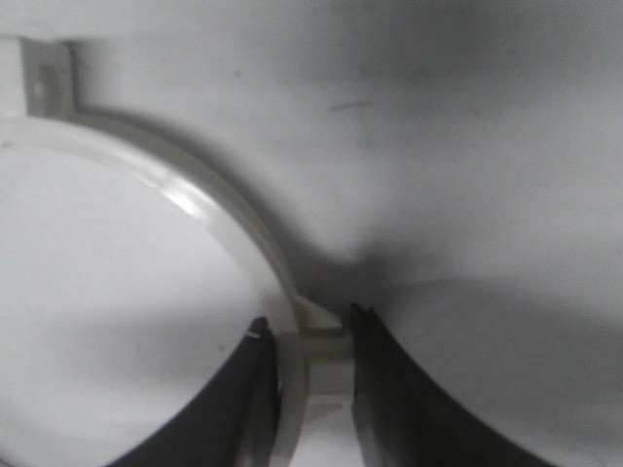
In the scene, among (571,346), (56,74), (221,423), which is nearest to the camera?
(221,423)

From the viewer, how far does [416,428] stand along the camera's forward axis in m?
0.069

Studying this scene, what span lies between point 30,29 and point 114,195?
42 mm

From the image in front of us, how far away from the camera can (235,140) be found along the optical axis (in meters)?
0.117

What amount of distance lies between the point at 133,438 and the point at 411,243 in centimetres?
9.7

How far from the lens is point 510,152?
0.115m

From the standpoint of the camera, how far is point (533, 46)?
0.356ft

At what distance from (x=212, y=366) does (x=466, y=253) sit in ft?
0.245

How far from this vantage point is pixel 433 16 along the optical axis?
4.25 inches

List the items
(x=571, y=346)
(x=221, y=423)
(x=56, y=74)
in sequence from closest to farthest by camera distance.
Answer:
(x=221, y=423)
(x=56, y=74)
(x=571, y=346)

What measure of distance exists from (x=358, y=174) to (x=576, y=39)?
56mm

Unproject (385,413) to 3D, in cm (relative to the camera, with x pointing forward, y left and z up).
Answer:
(7.8, -1.2, -3.1)

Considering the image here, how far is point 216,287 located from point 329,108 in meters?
0.055

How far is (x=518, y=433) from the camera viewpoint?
0.134m

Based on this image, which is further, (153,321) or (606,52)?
(153,321)

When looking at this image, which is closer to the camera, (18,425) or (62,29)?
(62,29)

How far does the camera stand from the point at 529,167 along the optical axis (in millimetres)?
115

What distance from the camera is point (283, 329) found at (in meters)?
0.109

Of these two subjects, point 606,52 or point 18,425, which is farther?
point 18,425

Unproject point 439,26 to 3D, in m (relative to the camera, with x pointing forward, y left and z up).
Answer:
(0.109, -0.029, 0.044)

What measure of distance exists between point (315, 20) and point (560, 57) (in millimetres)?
56

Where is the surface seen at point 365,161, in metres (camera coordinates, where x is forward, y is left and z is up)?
(0.117, -0.014, 0.015)

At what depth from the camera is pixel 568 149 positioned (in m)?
0.114
